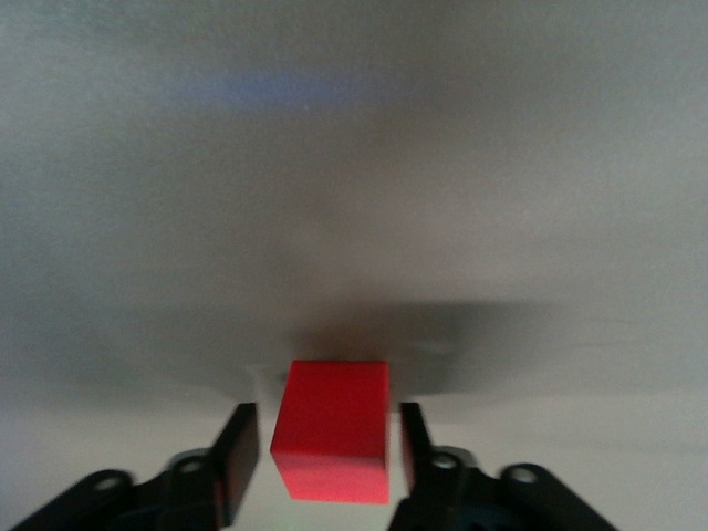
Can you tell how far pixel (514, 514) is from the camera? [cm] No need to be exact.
10

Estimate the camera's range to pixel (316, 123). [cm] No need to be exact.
10

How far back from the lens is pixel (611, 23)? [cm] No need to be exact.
8

